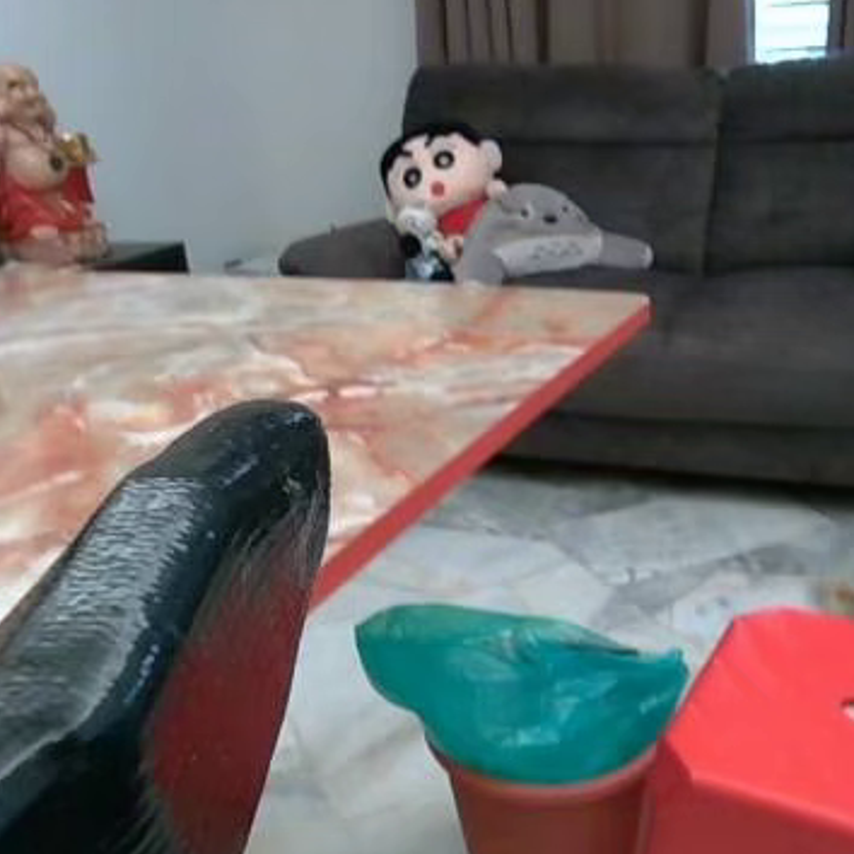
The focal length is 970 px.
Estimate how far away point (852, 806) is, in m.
0.658
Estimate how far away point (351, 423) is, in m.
0.582
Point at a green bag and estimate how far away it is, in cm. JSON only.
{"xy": [519, 698], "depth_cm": 91.0}
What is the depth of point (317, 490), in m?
0.095
